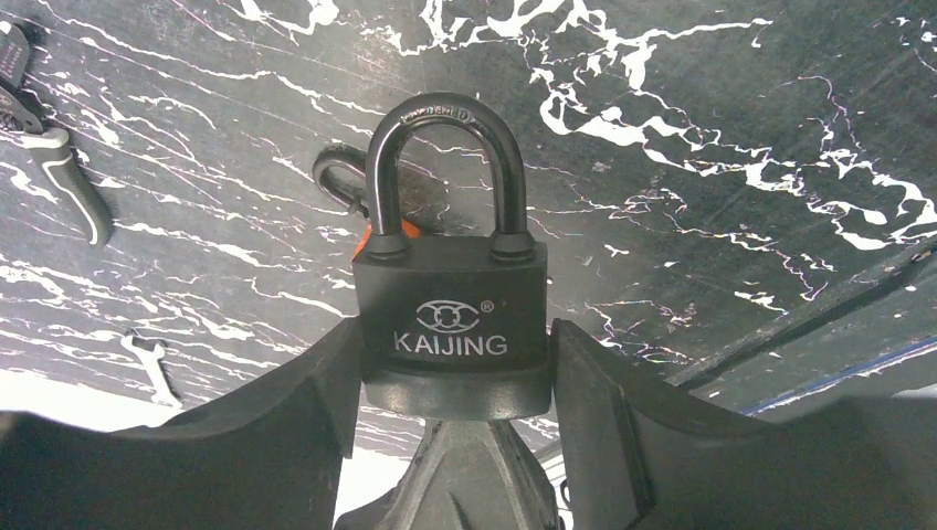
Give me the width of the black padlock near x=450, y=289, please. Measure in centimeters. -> 5.3
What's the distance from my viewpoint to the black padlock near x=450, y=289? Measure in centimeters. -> 12.6
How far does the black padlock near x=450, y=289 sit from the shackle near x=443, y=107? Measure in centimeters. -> 4.6
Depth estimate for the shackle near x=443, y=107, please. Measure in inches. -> 4.3
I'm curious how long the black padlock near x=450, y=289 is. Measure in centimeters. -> 8.6
